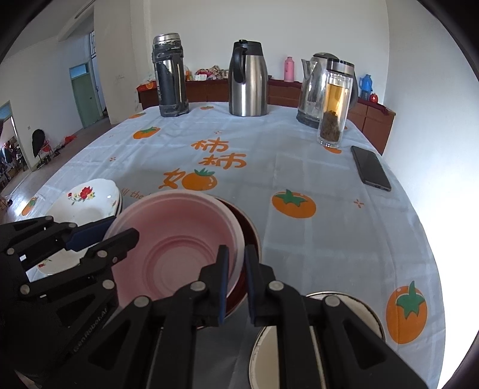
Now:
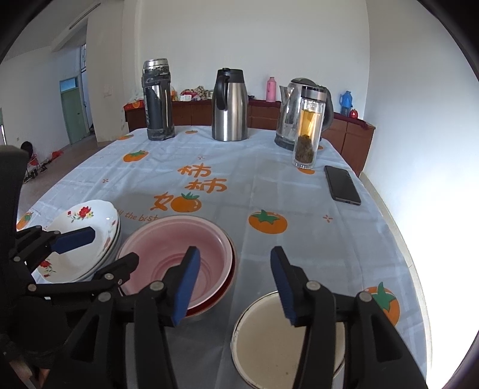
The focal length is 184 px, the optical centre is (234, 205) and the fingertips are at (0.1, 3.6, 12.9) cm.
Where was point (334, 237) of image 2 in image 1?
[366, 226]
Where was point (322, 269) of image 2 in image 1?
[354, 264]
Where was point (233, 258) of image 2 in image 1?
[254, 245]
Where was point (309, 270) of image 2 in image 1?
[339, 265]
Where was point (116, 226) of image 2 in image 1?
[117, 207]
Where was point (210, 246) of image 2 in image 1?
[217, 229]
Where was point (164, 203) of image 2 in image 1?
[174, 181]
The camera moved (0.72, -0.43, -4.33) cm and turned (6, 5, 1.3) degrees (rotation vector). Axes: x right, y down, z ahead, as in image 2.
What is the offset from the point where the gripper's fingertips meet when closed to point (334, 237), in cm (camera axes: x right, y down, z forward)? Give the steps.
In image 1: (366, 226)
Lens distortion: too large to triangulate
Estimated depth ≈ 26.8 cm
Right of the camera ≈ 16.6 cm
Down from the camera ≈ 5.4 cm
Offset = (right, down, depth) − fingertips = (16.6, 5.4, 26.8) − (0.1, 3.6, 12.9) = (16.5, 1.8, 13.9) cm
If I closed now, would that point be between the fingertips? no
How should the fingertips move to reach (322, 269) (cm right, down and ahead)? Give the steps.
In image 1: (354, 264)
Lens distortion: too large to triangulate
Estimated depth ≈ 22.1 cm
Right of the camera ≈ 12.1 cm
Down from the camera ≈ 8.9 cm
Offset = (right, down, depth) − fingertips = (12.1, 8.9, 22.1) − (0.1, 3.6, 12.9) = (12.0, 5.3, 9.2) cm
If I closed now, would that point be between the fingertips? no
